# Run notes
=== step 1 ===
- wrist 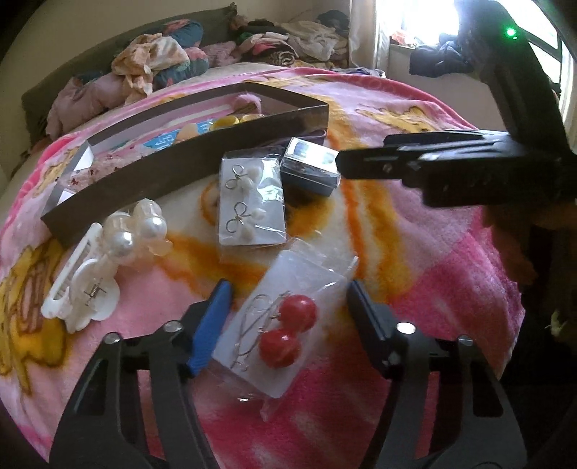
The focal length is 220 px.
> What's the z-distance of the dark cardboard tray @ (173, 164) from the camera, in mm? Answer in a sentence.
The dark cardboard tray @ (173, 164) sits about 154 mm away.
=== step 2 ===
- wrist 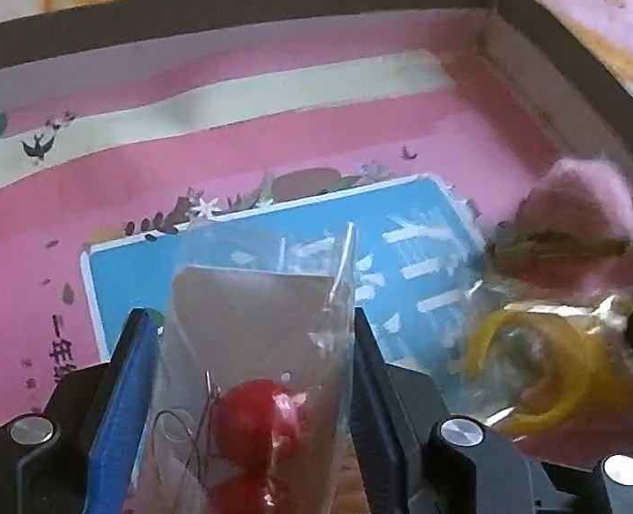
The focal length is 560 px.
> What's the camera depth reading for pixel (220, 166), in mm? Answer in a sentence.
The camera is 181 mm from pixel (220, 166).
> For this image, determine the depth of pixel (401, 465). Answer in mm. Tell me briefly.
Around 79 mm.
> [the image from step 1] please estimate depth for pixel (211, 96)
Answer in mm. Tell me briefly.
About 319 mm from the camera.
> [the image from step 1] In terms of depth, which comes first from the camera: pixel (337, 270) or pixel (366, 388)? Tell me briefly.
Pixel (366, 388), I think.
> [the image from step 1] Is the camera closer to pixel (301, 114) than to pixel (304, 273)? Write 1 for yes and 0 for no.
0
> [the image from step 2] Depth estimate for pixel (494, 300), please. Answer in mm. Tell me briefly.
Looks like 159 mm.
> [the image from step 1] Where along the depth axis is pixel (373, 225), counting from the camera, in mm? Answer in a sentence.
Its depth is about 144 mm.
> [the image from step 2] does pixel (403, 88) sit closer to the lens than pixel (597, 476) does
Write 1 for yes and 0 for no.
0
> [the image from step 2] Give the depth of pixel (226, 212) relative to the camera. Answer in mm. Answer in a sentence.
Its depth is about 170 mm.
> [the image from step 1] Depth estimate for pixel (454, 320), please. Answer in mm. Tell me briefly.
About 95 mm.
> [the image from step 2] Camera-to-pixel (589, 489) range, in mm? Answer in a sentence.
It's 74 mm away.
